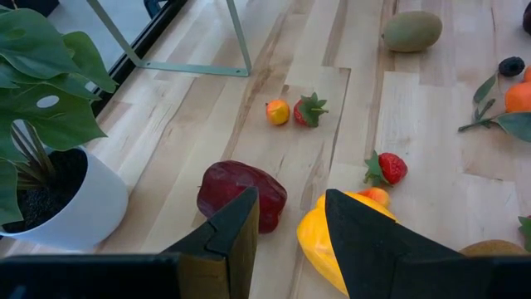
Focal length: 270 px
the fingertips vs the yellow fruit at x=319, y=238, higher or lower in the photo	higher
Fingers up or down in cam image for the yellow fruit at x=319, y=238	down
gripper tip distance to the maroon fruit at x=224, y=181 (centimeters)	14.1
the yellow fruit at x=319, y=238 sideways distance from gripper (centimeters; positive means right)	2.8
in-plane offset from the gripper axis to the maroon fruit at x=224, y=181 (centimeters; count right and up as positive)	(-5.0, -5.2)
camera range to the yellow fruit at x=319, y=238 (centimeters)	20.1
